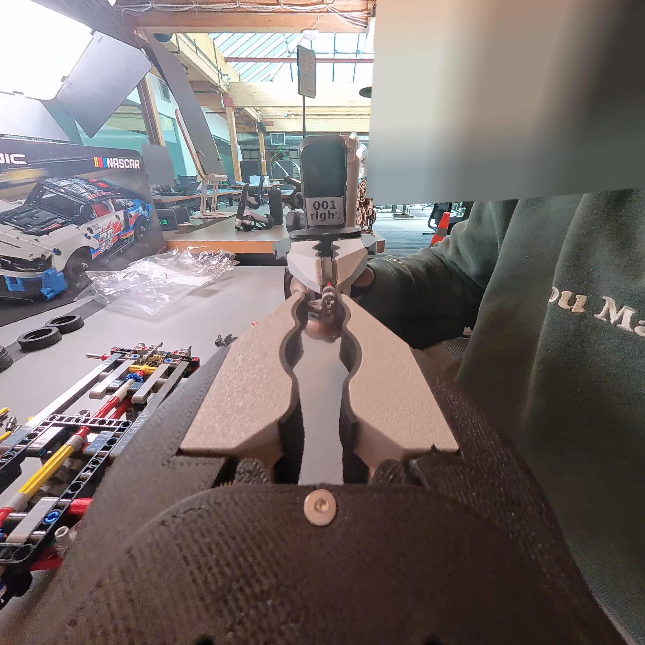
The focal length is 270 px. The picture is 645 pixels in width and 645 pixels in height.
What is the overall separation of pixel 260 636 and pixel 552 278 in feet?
0.84

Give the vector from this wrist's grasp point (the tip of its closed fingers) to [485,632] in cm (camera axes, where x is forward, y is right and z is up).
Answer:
(-11.5, 2.3, -5.7)

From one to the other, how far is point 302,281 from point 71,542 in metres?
0.19

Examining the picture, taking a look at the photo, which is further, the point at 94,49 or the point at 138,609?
the point at 94,49

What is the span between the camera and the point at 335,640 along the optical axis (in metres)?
0.04

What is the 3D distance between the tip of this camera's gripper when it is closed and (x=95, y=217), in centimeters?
60.4

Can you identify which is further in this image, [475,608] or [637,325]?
[637,325]

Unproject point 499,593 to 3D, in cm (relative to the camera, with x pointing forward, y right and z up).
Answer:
(4.1, 2.7, -4.1)

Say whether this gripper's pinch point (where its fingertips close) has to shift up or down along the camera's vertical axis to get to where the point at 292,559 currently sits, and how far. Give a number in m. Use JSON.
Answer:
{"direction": "down", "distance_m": 0.053}

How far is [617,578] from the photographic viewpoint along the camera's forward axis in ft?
0.47

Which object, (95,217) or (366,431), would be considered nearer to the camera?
(366,431)

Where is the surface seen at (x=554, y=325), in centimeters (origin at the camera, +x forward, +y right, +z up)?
(18.6, 15.9, -0.2)

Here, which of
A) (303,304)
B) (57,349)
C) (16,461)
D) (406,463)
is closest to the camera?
(406,463)

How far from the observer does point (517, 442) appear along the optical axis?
20.7 cm

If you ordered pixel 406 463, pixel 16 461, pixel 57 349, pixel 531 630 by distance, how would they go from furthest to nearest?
pixel 57 349 > pixel 16 461 > pixel 406 463 > pixel 531 630

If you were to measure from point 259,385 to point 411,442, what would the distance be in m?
0.04

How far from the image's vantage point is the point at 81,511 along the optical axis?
147 millimetres

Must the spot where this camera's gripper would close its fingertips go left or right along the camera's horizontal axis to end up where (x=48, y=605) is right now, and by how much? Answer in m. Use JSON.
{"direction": "left", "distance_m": 0.043}

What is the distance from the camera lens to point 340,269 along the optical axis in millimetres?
170

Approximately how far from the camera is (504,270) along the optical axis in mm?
243

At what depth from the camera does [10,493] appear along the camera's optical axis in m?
0.20

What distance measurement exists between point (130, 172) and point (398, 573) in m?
0.76

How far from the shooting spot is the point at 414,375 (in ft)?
0.28

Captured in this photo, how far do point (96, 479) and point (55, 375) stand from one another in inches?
9.37

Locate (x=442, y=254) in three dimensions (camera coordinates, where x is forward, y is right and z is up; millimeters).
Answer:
(406, 180, 102)

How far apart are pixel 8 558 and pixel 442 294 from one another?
434 mm

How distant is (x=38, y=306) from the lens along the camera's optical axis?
46.7cm
